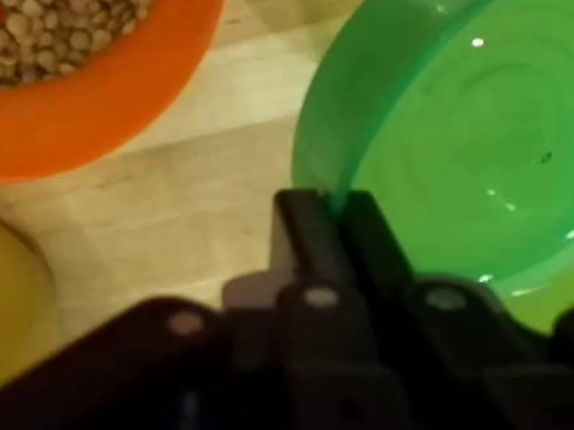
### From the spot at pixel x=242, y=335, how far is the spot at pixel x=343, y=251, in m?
0.03 m

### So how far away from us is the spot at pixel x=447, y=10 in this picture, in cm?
16 cm

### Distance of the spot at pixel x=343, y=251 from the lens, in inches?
6 in

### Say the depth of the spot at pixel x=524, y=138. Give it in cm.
22 cm

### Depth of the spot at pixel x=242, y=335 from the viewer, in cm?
13 cm

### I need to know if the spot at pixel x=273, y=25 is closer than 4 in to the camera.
No

